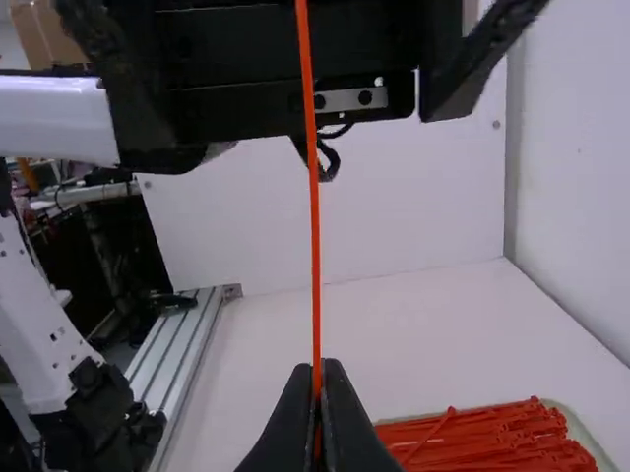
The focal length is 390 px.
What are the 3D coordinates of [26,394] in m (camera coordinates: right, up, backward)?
(-0.279, -0.149, -0.368)

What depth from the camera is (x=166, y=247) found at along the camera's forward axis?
86.0 centimetres

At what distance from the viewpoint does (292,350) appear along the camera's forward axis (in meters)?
0.702

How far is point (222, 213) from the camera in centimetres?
83.2

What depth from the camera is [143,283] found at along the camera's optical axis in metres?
2.031

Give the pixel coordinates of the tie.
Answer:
(312, 197)

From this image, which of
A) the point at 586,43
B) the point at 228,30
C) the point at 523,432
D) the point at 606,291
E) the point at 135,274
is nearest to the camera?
the point at 228,30

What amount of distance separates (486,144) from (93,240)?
188.4cm

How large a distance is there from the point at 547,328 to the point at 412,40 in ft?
2.138

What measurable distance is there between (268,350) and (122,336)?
169.1 centimetres

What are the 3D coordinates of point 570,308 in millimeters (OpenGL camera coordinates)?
(471, -126, -709)

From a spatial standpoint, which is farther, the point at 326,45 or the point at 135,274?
the point at 135,274

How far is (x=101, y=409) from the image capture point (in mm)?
398

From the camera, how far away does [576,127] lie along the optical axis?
2.045 ft

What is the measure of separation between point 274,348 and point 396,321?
235 millimetres

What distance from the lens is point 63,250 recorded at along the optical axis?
1.901 m

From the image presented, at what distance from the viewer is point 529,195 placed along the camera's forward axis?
0.789 m

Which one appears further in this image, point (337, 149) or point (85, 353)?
point (337, 149)
